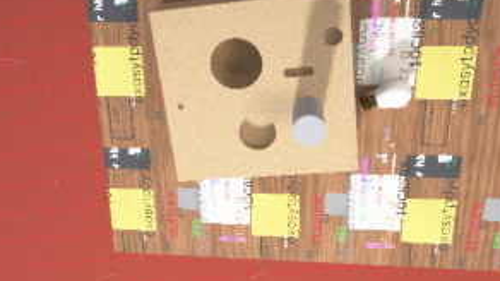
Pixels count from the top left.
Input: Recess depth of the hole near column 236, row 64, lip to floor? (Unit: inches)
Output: 1.9
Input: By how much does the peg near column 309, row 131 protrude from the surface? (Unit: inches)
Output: 2.1
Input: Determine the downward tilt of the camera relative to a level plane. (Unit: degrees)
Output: 68
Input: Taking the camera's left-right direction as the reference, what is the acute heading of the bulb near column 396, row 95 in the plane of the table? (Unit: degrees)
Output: 24
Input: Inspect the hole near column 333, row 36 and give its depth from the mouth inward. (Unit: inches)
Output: 0.4
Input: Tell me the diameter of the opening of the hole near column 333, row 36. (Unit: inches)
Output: 0.6
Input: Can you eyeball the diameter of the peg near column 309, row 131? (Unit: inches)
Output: 1.1
